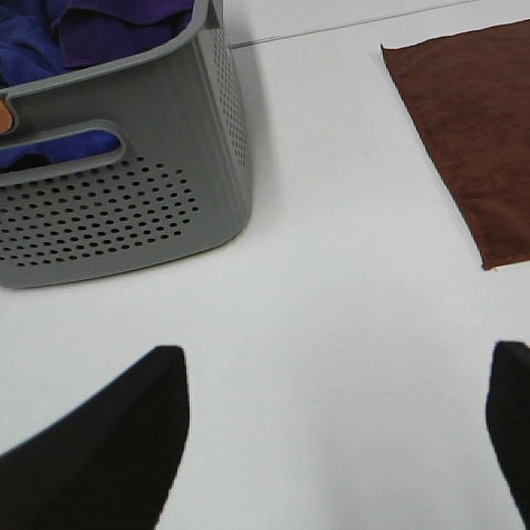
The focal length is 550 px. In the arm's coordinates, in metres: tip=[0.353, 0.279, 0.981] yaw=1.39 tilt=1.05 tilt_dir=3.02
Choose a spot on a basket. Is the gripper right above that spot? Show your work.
Basket: at (165, 198)
Where the gripper would land: below the image
Gap right in the image ≈ -0.142 m
Gap up in the image ≈ 0.231 m
Image right, in the arm's axes = (cos(yaw), sin(yaw)) = (cos(1.39), sin(1.39)) = (0.180, 0.984)
Image up, in the arm's axes = (-sin(yaw), cos(yaw)) = (-0.984, 0.180)
Move = gap right × image right + gap up × image up = -0.142 × (0.180, 0.984) + 0.231 × (-0.984, 0.180) = (-0.253, -0.098) m
Target = tip + move = (0.353, 0.279) + (-0.253, -0.098) = (0.100, 0.181) m
Distance to move = √((-0.253)² + (-0.098)²) = 0.271 m
Lined up (within 0.02 m)? 0.271 ≥ 0.02, so no
